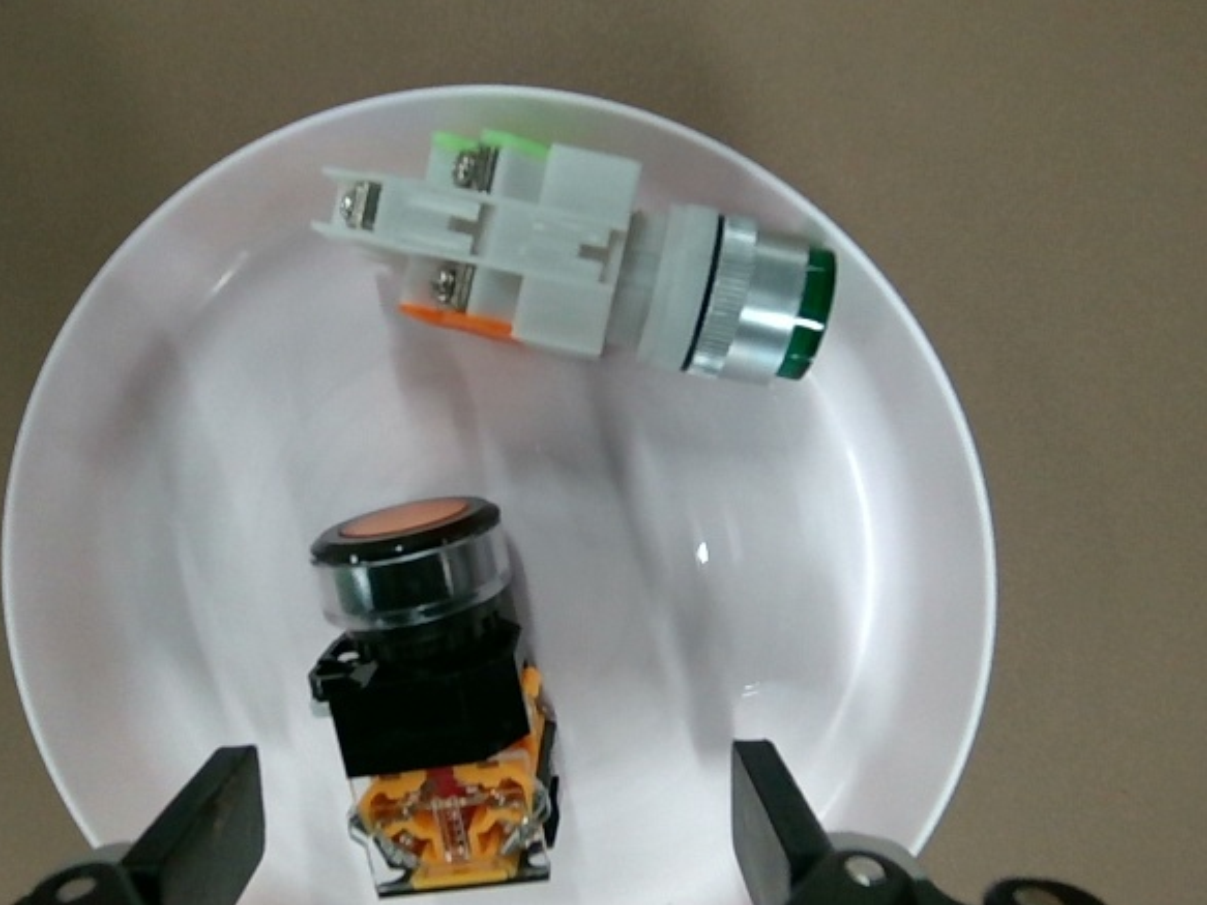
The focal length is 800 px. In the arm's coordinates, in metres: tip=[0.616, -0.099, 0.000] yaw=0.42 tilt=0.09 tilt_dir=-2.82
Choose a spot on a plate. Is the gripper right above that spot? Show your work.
Plate: at (748, 560)
Going straight down, the gripper lands at: (496, 756)
Error right in the image ≈ 0.050 m
Error up in the image ≈ 0.041 m
Image right, in the arm's axes = (cos(yaw), sin(yaw)) = (cos(0.42), sin(0.42)) = (0.913, 0.408)
Image up, in the arm's axes = (-sin(yaw), cos(yaw)) = (-0.408, 0.913)
Move = error right × image right + error up × image up = 0.050 × (0.913, 0.408) + 0.041 × (-0.408, 0.913) = (0.029, 0.058) m
Target = tip + move = (0.616, -0.099) + (0.029, 0.058) = (0.645, -0.041) m
Distance to move = √(0.029² + 0.058²) = 0.065 m
Lined up (within 0.02 m)? 0.065 ≥ 0.02, so no
